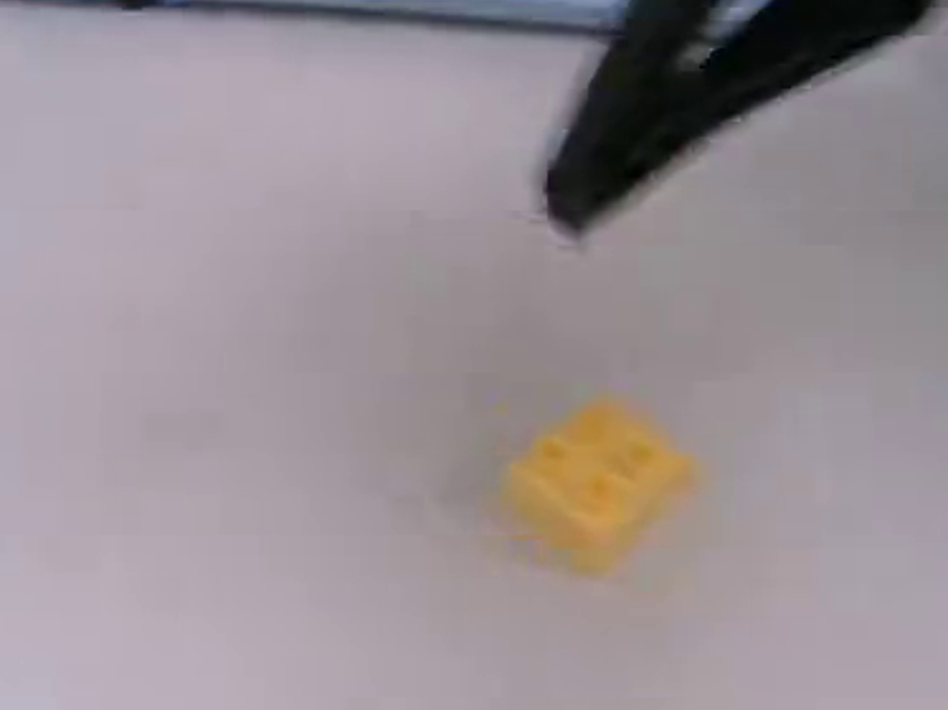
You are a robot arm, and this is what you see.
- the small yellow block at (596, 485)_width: 47 mm
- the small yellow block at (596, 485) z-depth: 258 mm
